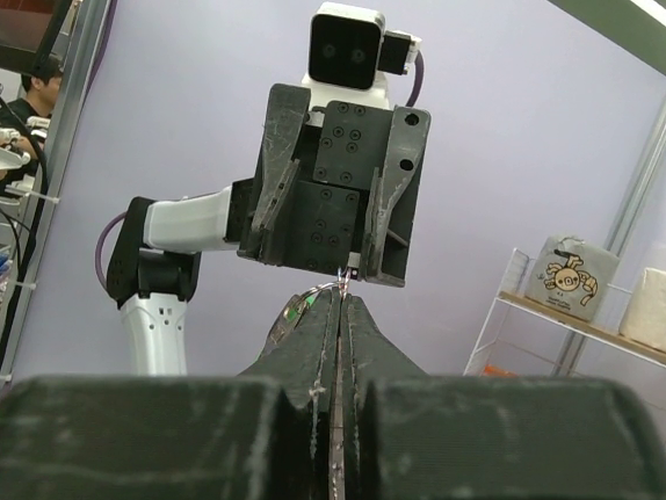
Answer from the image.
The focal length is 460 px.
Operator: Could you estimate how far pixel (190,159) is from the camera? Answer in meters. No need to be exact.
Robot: 0.72 m
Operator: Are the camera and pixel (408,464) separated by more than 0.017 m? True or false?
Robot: true
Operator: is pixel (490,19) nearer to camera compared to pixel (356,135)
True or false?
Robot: false
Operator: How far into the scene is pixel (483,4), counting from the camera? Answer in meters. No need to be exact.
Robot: 0.77 m
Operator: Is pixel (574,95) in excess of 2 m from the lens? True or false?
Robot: false
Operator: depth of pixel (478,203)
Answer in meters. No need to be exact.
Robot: 0.84 m
